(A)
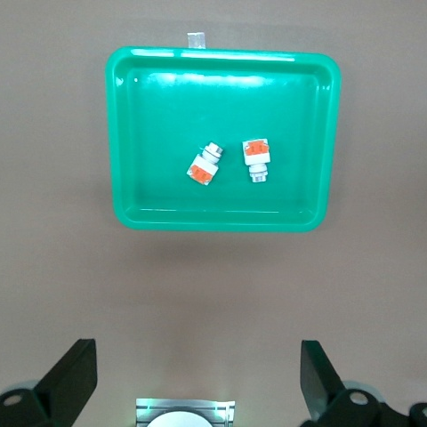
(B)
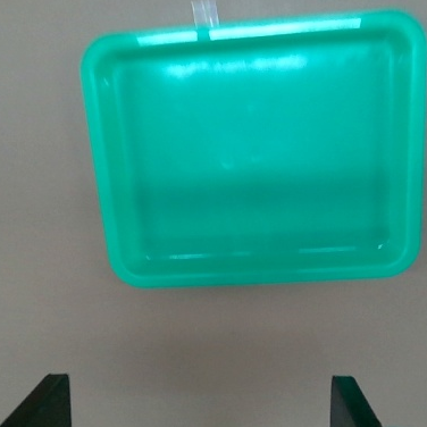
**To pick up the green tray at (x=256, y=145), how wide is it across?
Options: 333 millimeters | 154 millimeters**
333 millimeters

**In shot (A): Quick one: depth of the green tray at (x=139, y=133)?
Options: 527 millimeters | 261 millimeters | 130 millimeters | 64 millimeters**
527 millimeters

